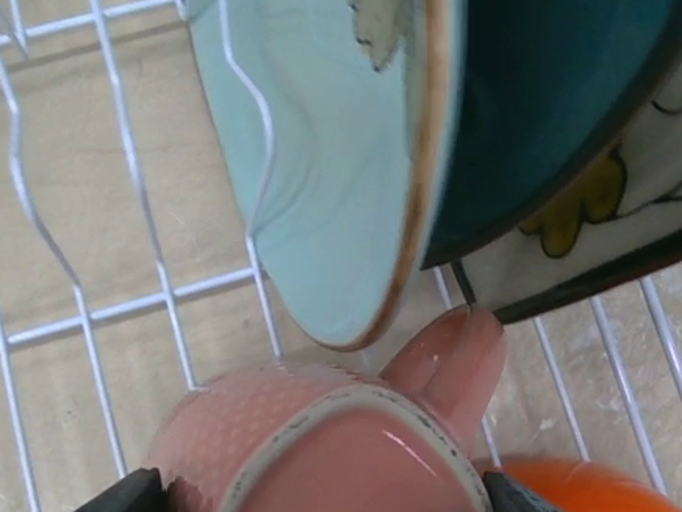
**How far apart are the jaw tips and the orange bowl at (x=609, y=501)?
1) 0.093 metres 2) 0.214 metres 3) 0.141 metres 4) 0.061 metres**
1

